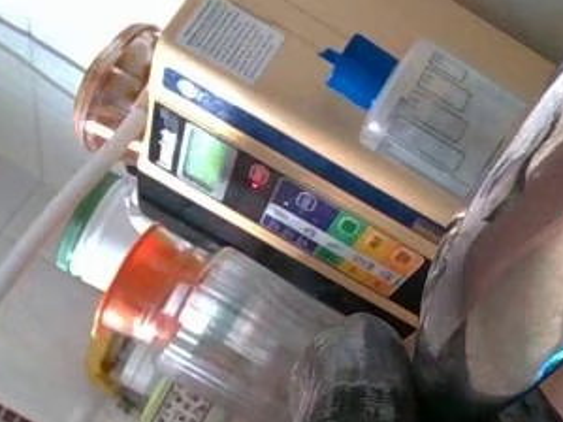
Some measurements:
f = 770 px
Prompt: Say the depth of the spot at (304, 370). Roughly is fine. Don't use digits.
Response: Eight centimetres.

Prompt: At what distance from the camera does the spot at (112, 249) appear? Roughly is fine. Don't use digits.
Response: Seventy centimetres.

Prompt: Depth estimate for the spot at (241, 336), please. Roughly is fine. Don't use digits.
Response: Forty-four centimetres.

Prompt: how far apart the spot at (322, 349) and the spot at (112, 249)
Roughly is fine. Don't use digits.
Response: Sixty-four centimetres.

Prompt: Distance of the spot at (208, 341) from the lens? Roughly is fine. Don't use digits.
Response: Forty-four centimetres.

Prompt: Give the depth of the spot at (343, 332) relative to the camera. Roughly is fine. Don't use digits.
Response: Eight centimetres.

Prompt: If I'm looking through this camera, how far away is the spot at (304, 42)? Roughly is fine. Don't use digits.
Response: Forty-three centimetres.

